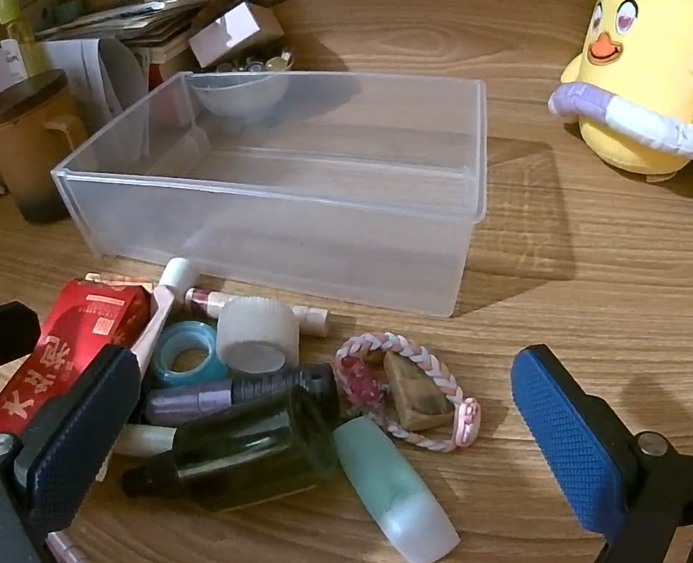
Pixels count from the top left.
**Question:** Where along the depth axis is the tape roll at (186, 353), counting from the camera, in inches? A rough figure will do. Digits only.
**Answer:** 9

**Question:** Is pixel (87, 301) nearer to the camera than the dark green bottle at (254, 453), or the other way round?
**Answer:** dark green bottle at (254, 453)

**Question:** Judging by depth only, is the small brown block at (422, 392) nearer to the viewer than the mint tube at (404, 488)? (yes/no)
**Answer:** no

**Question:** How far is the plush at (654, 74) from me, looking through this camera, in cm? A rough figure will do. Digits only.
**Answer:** 23

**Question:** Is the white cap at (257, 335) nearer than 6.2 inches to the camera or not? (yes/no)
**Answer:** no

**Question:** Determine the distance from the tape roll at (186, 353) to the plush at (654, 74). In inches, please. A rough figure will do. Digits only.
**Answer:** 14

